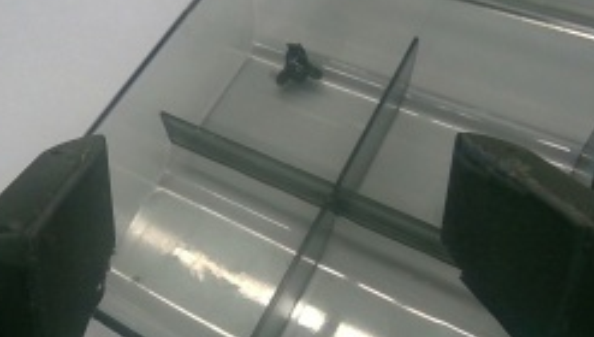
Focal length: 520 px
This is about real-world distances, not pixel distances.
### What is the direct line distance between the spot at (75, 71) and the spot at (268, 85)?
About 0.080 m.

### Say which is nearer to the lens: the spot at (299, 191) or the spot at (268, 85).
The nearer one is the spot at (299, 191).

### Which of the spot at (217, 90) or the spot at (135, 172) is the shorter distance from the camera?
The spot at (135, 172), I think.

